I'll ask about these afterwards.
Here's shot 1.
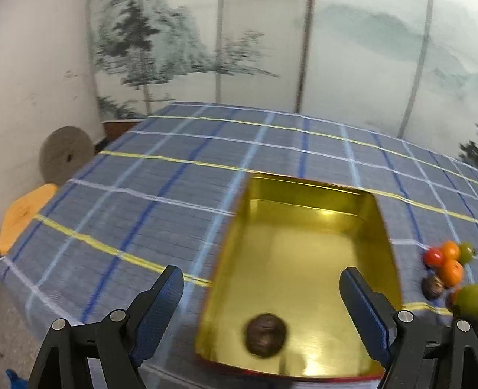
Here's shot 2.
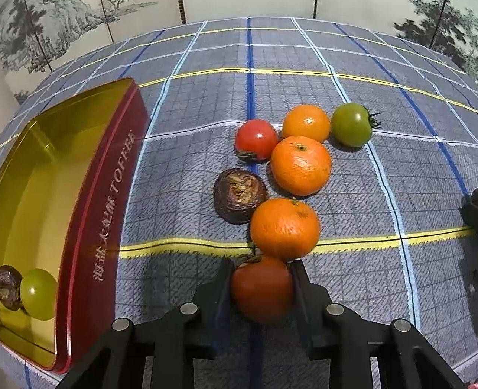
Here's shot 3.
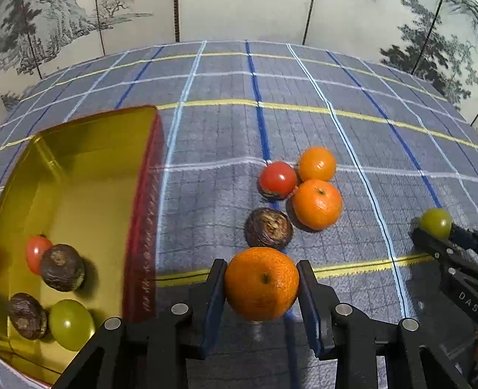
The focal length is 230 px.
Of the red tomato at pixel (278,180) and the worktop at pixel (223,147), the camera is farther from the worktop.
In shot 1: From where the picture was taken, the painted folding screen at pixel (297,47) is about 76.9 cm away.
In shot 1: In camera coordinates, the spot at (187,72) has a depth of 113.4 cm.
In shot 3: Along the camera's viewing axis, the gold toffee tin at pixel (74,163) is 21.7 cm out.
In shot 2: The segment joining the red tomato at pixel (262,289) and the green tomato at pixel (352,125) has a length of 13.4 cm.
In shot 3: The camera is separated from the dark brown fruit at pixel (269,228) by 15.6 cm.
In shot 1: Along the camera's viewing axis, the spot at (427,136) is 74.2 cm out.
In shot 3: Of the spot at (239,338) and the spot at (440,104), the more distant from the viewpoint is the spot at (440,104).
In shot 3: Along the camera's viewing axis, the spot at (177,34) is 69.6 cm out.
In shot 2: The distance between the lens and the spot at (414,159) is 16.2 cm.
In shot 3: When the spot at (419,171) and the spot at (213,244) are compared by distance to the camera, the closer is the spot at (213,244).
